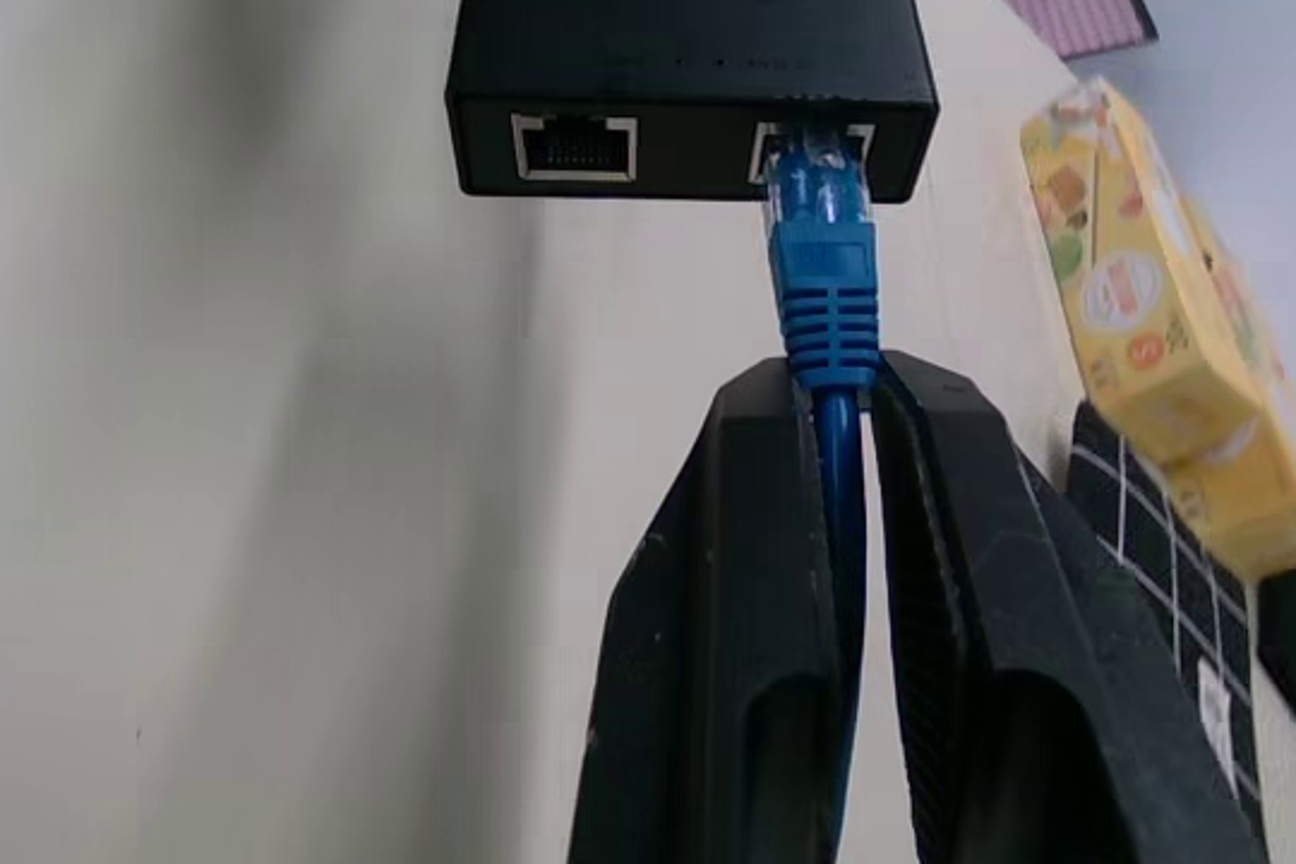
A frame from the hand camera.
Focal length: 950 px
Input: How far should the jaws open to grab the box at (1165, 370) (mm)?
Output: I'd estimate 72 millimetres.
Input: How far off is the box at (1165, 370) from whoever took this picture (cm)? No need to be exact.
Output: It's 43 centimetres away.
